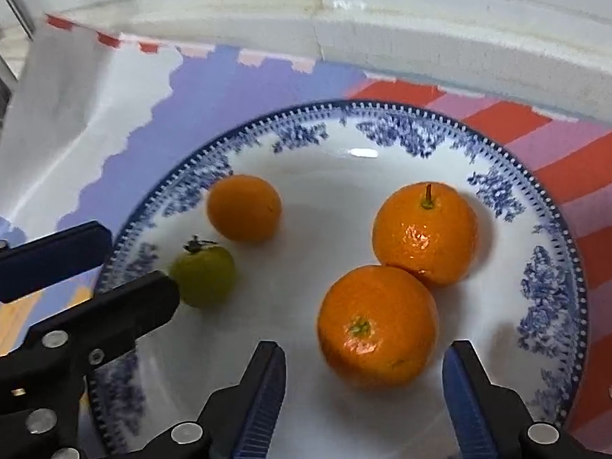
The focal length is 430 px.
### In a copy of this image mirrored top-to-bottom, is the orange @ (379,322) to the right or left of the brownish-yellow round fruit @ (244,205)?
right

### If the orange @ (379,322) tows the brownish-yellow round fruit @ (244,205) behind it, which way is the pair heading in the image, left or right?
right

